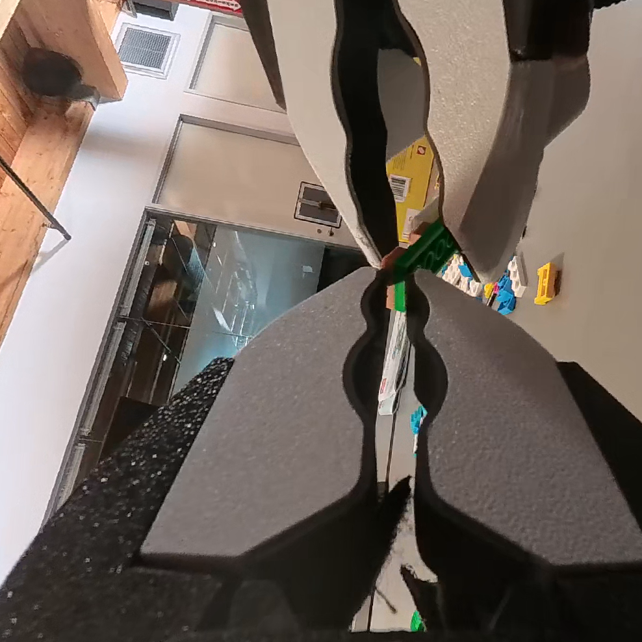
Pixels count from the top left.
Please determine how far apart the spot at 15,335 and the spot at 249,576 are. Use cm. No need to be exact. Spell it out.
Four hundred sixty-three centimetres.
Please determine how far apart the spot at 203,514 and the spot at 138,282 are. Use cm. No need to be exact. Spell it out.
Four hundred fifty-eight centimetres.
Please determine how far apart the spot at 207,559 and the spot at 559,583 are. Use cm. No need to be exact. Spell it out.
Four centimetres.
Which is closer: the spot at 15,335, the spot at 203,514?
The spot at 203,514.
Tell me the depth offset from the spot at 249,576 to the spot at 138,282. Use cm. No need to be exact. Spell it out.
Four hundred thirty-five centimetres.
If you measured from the camera, would the spot at 531,268 or the spot at 207,559 be closer?
The spot at 207,559.
How far off is the spot at 559,583 from whoever took this picture in cm? No need to be exact. Spell it out.
Six centimetres.
